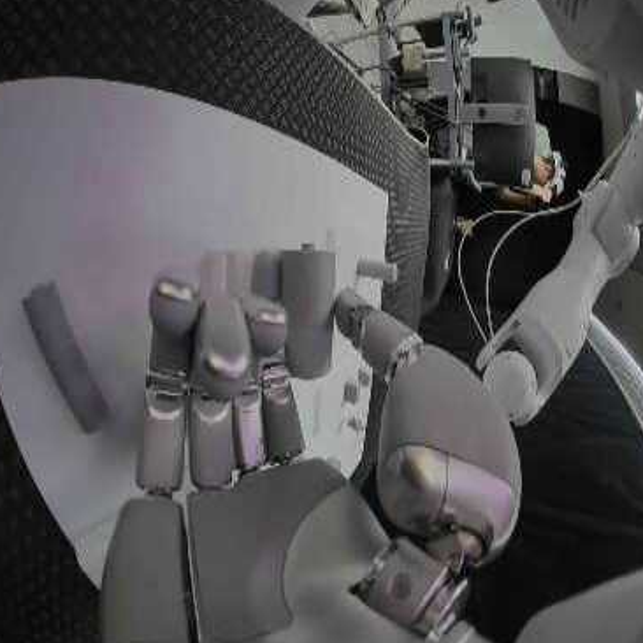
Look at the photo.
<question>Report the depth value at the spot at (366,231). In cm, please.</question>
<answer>approx. 27.5 cm</answer>
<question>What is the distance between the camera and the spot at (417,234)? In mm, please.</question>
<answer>approx. 504 mm</answer>
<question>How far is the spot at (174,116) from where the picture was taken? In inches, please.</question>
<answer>approx. 3.4 in</answer>
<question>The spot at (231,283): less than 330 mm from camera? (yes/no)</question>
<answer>yes</answer>
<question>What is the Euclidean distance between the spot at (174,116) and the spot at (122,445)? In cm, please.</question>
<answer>approx. 13.9 cm</answer>
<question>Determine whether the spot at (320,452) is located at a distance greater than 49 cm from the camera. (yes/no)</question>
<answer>no</answer>
